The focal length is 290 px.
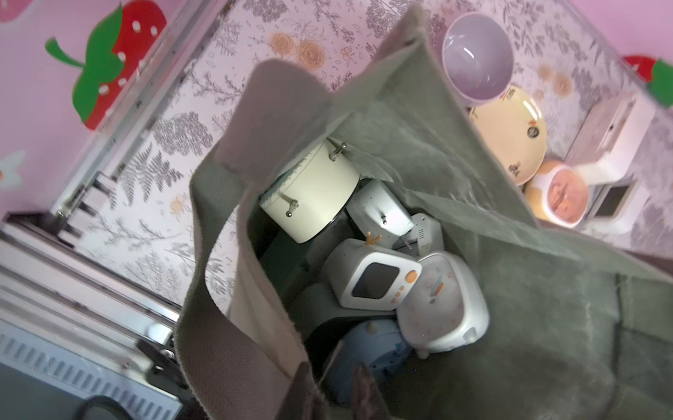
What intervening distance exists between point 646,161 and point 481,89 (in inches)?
14.93

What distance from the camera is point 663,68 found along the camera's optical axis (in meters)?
0.527

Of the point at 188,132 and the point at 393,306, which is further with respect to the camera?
the point at 188,132

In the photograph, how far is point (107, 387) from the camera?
34.4 cm

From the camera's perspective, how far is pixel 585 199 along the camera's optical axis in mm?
460

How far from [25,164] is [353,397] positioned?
0.422 m

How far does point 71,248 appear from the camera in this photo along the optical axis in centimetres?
34.8

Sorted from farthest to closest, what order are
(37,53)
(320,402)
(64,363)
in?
(64,363)
(37,53)
(320,402)

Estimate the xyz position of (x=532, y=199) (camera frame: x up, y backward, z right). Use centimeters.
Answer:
(1.6, -45.3, 30.9)

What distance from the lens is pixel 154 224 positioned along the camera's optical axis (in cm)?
36.4

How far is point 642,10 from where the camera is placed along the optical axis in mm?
464

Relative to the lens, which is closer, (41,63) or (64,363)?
(41,63)

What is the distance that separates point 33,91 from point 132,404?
340 mm

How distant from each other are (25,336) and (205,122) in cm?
31.1

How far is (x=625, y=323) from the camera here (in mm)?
187

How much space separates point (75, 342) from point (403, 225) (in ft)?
1.329

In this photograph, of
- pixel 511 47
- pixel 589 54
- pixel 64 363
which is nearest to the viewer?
pixel 64 363

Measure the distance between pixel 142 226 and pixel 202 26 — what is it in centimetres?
25.4

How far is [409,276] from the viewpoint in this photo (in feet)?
0.932

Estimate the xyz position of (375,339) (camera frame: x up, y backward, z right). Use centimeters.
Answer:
(-11.8, -27.9, 3.8)

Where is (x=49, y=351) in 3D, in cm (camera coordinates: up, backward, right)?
(-15.6, -33.6, -33.6)

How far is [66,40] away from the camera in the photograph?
286 mm
